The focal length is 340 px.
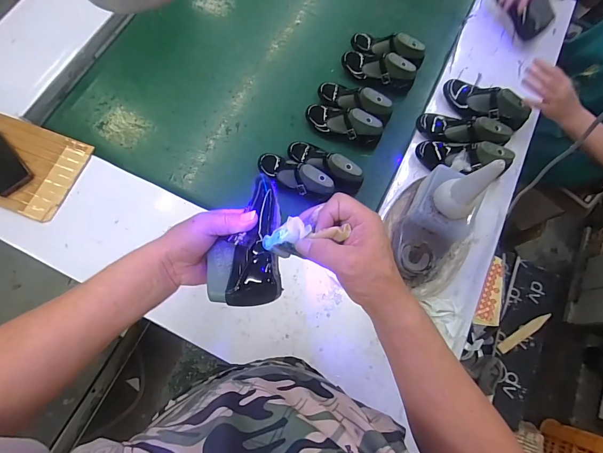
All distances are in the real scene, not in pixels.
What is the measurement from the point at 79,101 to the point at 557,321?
1.952m

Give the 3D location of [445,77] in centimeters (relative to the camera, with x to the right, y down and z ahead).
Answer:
(37.2, -38.4, 87.5)

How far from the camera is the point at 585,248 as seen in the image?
160.2 centimetres

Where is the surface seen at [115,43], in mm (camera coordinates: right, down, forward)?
(-511, -504, 934)

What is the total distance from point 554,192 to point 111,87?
1350 millimetres

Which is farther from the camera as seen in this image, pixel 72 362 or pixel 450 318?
pixel 450 318

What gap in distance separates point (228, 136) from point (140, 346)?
104.2cm

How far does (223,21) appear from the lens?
982 mm

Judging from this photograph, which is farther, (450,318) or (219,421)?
(450,318)

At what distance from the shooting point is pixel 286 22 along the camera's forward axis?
1.003 metres

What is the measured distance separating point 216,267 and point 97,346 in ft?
0.461

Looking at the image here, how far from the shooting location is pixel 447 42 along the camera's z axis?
3.070ft

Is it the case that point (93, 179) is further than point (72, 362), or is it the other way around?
point (93, 179)

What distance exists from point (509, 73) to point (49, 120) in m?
1.174

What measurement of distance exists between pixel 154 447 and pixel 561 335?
5.698ft

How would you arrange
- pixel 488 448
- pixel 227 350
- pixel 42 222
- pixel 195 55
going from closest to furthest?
pixel 488 448, pixel 227 350, pixel 42 222, pixel 195 55

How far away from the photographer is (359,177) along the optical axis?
757mm

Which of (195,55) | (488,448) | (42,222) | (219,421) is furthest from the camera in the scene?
(195,55)

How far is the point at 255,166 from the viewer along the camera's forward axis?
81.8 cm

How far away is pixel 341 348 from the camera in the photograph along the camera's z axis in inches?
26.02

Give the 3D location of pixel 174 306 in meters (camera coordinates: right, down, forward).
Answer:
(-0.249, 0.157, 0.666)

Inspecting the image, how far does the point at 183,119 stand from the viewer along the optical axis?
34.16 inches

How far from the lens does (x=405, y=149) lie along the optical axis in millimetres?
826
